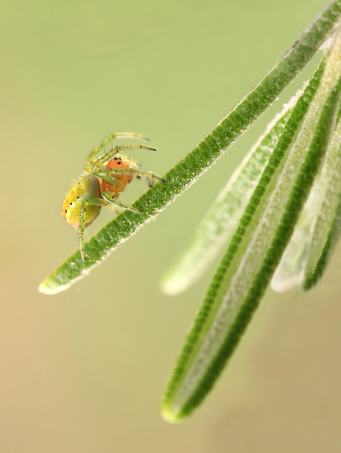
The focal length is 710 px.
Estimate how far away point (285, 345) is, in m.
0.043
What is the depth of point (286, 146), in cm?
2.6
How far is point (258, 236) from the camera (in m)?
0.026
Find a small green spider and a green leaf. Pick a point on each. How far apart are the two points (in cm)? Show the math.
Small green spider: at (103, 184), depth ≈ 3.4 cm
Green leaf: at (223, 213), depth ≈ 3.2 cm
Offset in the image plane ≈ 0.6 cm
Depth offset = 3.4 − 3.2 = 0.2 cm
Straight-line distance = √(offset in the image plane² + depth offset²) = √(0.6² + 0.2²) = 0.6 cm
